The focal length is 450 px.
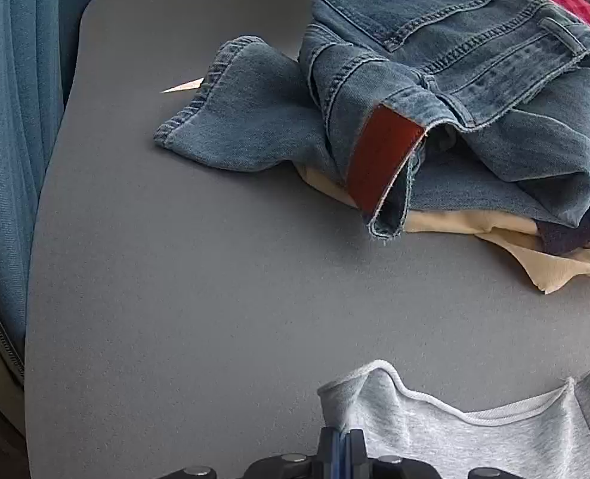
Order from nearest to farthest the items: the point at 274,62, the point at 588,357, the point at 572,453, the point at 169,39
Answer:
the point at 572,453
the point at 588,357
the point at 274,62
the point at 169,39

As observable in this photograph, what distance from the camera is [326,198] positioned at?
0.34 m

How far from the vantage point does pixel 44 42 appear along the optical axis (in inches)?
11.19

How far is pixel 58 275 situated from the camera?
0.865 ft

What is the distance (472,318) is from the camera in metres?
0.27

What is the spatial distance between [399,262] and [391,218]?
0.04 metres

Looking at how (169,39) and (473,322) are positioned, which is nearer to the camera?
(473,322)

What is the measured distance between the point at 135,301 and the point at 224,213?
9.3cm

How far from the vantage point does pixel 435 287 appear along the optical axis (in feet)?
0.95

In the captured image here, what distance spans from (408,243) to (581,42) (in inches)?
8.74

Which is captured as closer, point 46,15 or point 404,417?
point 404,417

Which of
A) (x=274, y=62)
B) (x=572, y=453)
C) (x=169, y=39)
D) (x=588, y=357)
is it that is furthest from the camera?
(x=169, y=39)

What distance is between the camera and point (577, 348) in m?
0.27

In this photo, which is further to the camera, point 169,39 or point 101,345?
point 169,39

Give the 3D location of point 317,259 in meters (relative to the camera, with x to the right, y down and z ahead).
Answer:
(0.014, 0.013, 0.293)

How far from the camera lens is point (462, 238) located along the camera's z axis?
1.075 feet

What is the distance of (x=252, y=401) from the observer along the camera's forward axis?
218 millimetres

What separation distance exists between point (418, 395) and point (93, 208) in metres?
0.26

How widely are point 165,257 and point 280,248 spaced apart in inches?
3.00

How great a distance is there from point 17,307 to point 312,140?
226 mm

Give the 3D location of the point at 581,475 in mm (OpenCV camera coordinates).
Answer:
(171, 134, 196)

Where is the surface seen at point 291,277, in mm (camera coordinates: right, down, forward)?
(-2, 24, 280)

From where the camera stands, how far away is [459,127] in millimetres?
279
